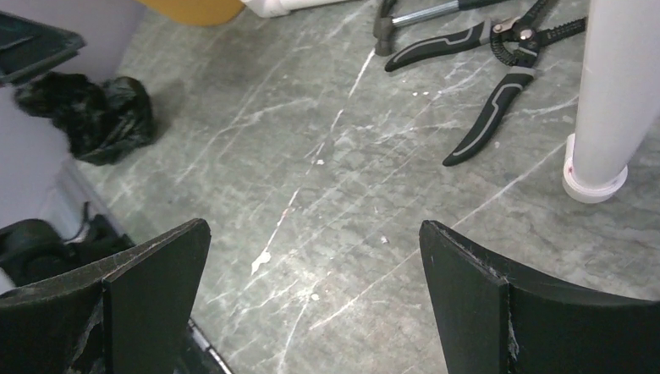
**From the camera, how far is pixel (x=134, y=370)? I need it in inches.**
~3.7in

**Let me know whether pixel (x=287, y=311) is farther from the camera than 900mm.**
No

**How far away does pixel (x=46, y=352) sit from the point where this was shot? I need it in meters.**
~0.064m

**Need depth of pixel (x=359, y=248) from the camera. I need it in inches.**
~14.2in

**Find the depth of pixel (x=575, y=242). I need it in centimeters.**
~27.2cm

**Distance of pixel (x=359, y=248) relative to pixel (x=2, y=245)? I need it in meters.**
~0.435m

